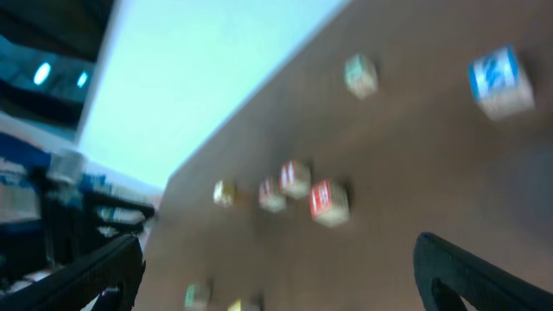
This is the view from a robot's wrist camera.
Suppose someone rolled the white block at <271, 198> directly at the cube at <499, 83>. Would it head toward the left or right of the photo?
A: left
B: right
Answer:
B
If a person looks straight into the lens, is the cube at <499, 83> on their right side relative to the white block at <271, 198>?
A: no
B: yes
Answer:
A
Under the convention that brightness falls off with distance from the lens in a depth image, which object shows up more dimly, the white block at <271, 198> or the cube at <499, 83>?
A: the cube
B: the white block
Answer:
B
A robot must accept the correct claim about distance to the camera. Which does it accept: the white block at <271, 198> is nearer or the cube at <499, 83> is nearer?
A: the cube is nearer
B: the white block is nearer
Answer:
A
